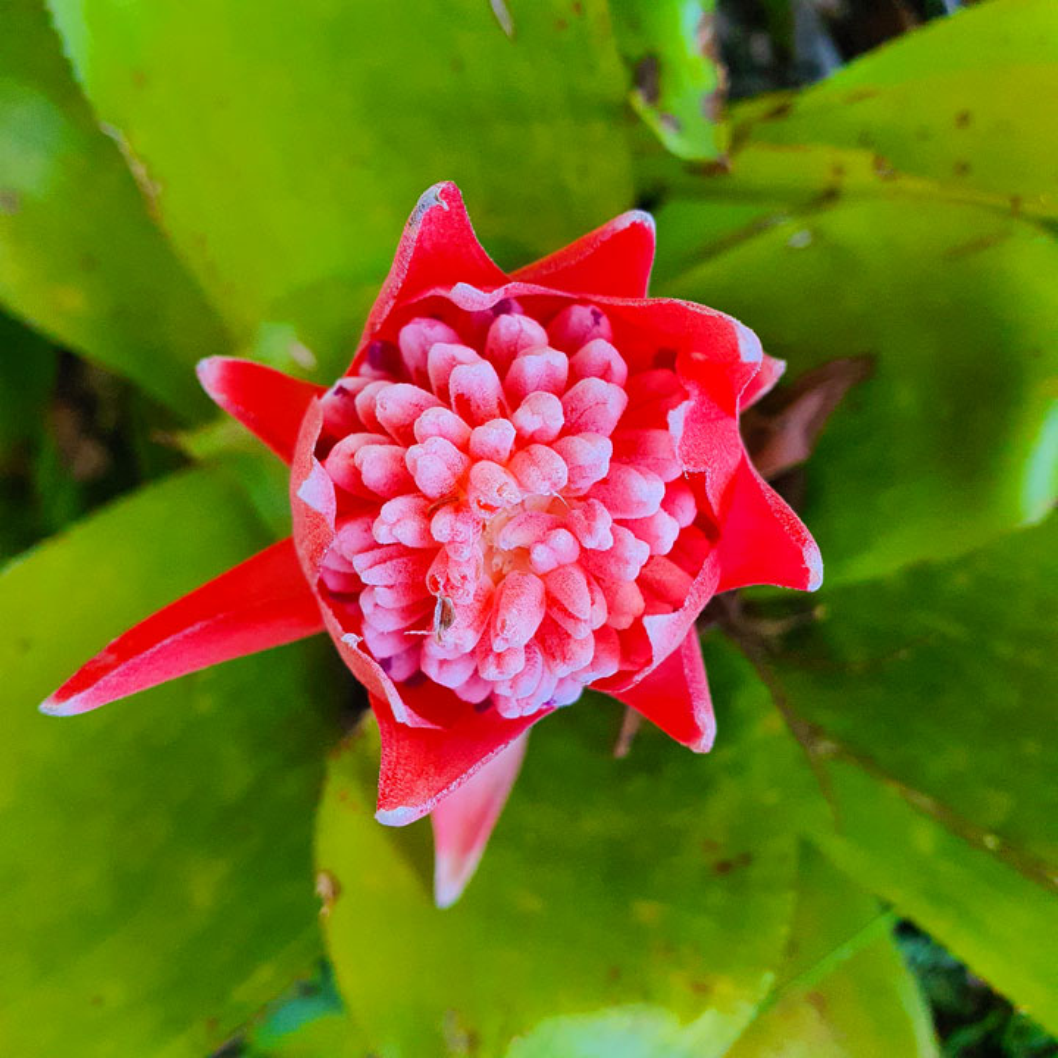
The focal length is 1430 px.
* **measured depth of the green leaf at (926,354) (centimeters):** 23.1
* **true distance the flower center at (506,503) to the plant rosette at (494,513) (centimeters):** 0.5
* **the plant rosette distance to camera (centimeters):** 20.7
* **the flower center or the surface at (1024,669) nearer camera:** flower center
